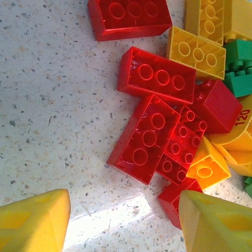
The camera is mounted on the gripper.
> what sideways move puts the gripper in line with the red legos at 145,138, in cm?
right 1.6 cm
> Question for the scene: gripper goes 10 cm ahead in its facing direction — is the red legos at 145,138 still beyond it? Reply YES or NO.
NO
